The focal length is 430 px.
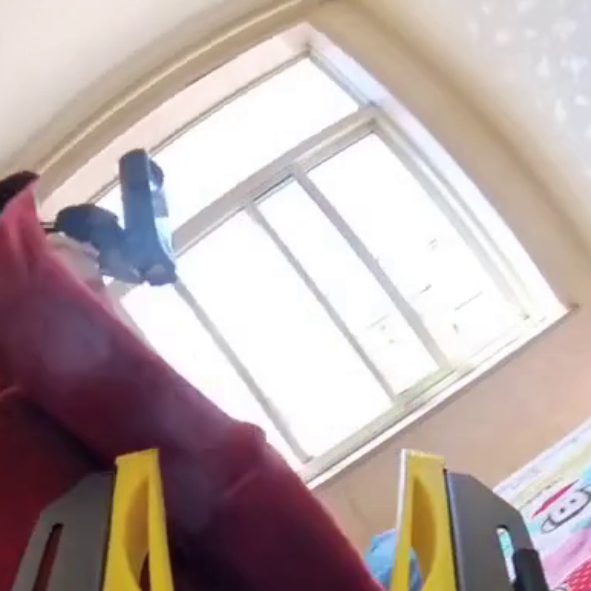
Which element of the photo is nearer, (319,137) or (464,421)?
(464,421)

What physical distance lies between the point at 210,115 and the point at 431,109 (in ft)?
3.93

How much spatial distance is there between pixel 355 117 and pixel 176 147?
1001 millimetres

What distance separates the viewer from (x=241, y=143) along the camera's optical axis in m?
2.44

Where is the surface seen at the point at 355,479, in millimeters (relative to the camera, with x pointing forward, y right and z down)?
(1594, 253, 724)

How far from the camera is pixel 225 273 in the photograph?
2.24 m

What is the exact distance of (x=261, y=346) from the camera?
2.09 m

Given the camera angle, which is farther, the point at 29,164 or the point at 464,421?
the point at 29,164

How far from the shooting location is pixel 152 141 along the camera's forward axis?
2450 millimetres

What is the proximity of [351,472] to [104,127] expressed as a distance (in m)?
2.18

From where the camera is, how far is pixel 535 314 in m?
1.89

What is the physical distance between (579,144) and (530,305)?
0.77 meters

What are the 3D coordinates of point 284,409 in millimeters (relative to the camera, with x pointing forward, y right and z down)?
(1952, -53, 526)

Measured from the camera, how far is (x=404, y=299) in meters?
2.06

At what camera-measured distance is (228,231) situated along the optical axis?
2.31 m

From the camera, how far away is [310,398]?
76.71 inches

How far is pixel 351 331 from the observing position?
204.1 cm

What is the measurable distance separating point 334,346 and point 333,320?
12.8 centimetres

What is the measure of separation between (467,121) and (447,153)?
0.24 m

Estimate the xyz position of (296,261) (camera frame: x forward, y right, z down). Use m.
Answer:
(2.210, 0.004, -0.175)

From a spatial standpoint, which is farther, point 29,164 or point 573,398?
point 29,164
